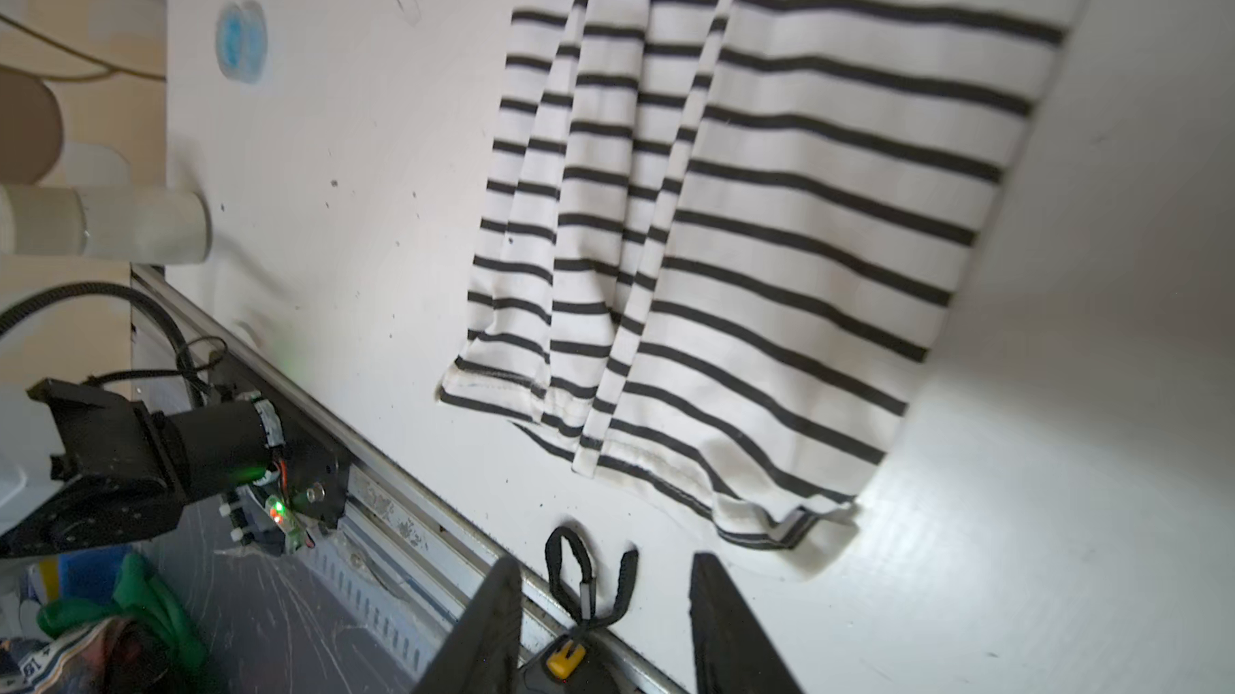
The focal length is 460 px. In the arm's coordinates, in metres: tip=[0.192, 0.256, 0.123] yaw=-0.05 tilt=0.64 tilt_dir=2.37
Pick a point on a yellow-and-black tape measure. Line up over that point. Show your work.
Yellow-and-black tape measure: at (566, 686)
Where the gripper would land: (598, 580)
Gap right in the image: about 0.012 m (measured in the arm's xy plane; from this camera angle, the point appears left of the landing spot)
Gap up in the image: about 0.006 m (measured in the arm's xy plane; from this camera angle, the point appears below the landing spot)
Image right, in the arm's axes = (cos(yaw), sin(yaw)) = (cos(-0.05), sin(-0.05)) = (0.999, -0.050)
Image up, in the arm's axes = (-sin(yaw), cos(yaw)) = (0.050, 0.999)
Move = gap right * image right + gap up * image up = 0.012 * (0.999, -0.050) + 0.006 * (0.050, 0.999) = (0.012, 0.005) m
Goal = tip + move = (0.192, 0.256) + (0.012, 0.005) = (0.204, 0.261) m
Length of the move = sqrt(0.012^2 + 0.005^2) = 0.013 m
Lined up to begin with (within 0.02 m)? 0.013 < 0.02, so yes
